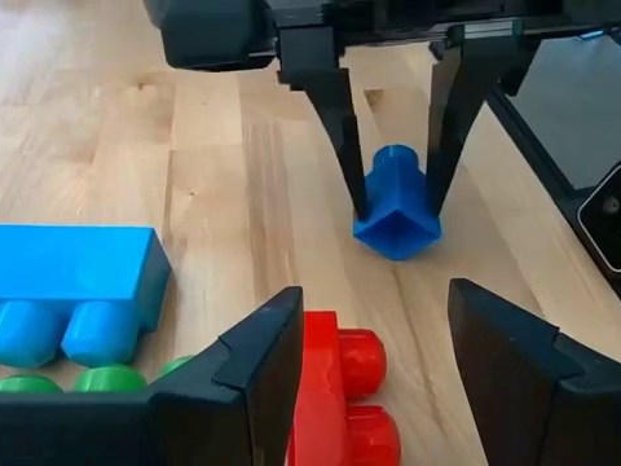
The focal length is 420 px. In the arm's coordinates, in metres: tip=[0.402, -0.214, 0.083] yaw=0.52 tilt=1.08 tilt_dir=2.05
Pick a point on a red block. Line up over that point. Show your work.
Red block: at (343, 379)
Going straight down, the gripper lands at: (345, 386)
Gap right in the picture ≈ 0.000 m
Gap up in the picture ≈ 0.006 m
Picture right, in the arm's axes = (cos(yaw), sin(yaw)) = (cos(0.52), sin(0.52)) = (0.868, 0.497)
Picture up, in the arm's axes = (-sin(yaw), cos(yaw)) = (-0.497, 0.868)
Move = gap right × picture right + gap up × picture up = 0.000 × (0.868, 0.497) + 0.006 × (-0.497, 0.868) = (-0.003, 0.005) m
Goal = tip + move = (0.402, -0.214) + (-0.003, 0.005) = (0.399, -0.209) m
Distance to move = √((-0.003)² + 0.005²) = 0.006 m
Already lined up (within 0.02 m)? 0.006 < 0.02, so yes
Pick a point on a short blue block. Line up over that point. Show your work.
Short blue block: at (397, 206)
Going straight down, the gripper lands at: (345, 386)
Gap right in the picture ≈ 0.026 m
Gap up in the picture ≈ 0.084 m
Picture right, in the arm's axes = (cos(yaw), sin(yaw)) = (cos(0.52), sin(0.52)) = (0.868, 0.497)
Picture up, in the arm's axes = (-sin(yaw), cos(yaw)) = (-0.497, 0.868)
Move = gap right × picture right + gap up × picture up = 0.026 × (0.868, 0.497) + 0.084 × (-0.497, 0.868) = (-0.019, 0.086) m
Goal = tip + move = (0.402, -0.214) + (-0.019, 0.086) = (0.383, -0.128) m
Distance to move = √((-0.019)² + 0.086²) = 0.088 m
Already lined up (within 0.02 m)? 0.088 ≥ 0.02, so no
